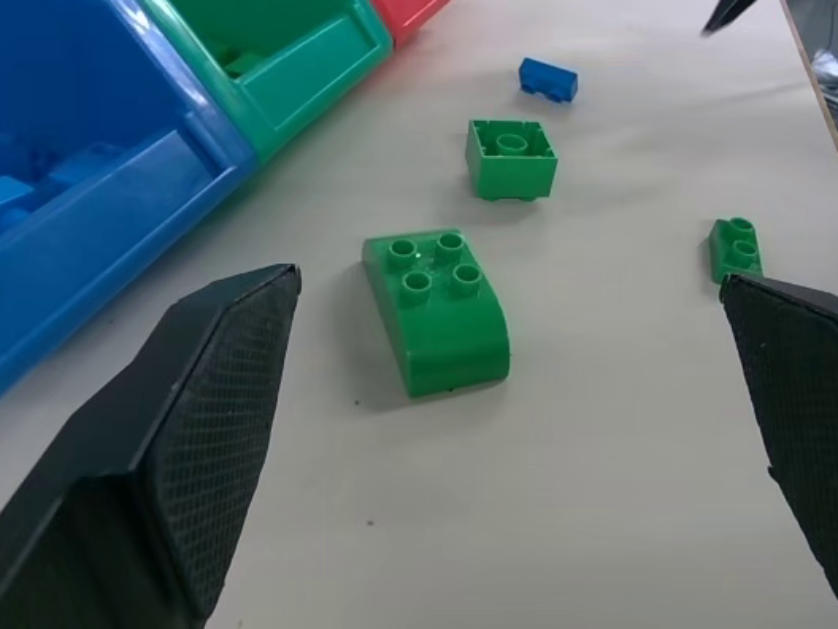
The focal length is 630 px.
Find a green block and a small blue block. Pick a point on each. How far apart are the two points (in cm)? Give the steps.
Green block: pixel (438, 304), depth ≈ 17.1 cm
Small blue block: pixel (543, 80), depth ≈ 30.8 cm
Offset across the image ≈ 10.8 cm
Depth offset = 30.8 − 17.1 = 13.7 cm
Straight-line distance = √(offset across the image² + depth offset²) = √(10.8² + 13.7²) = 17.4 cm
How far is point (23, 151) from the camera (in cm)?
20.0
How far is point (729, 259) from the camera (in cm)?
21.9
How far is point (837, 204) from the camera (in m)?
0.272
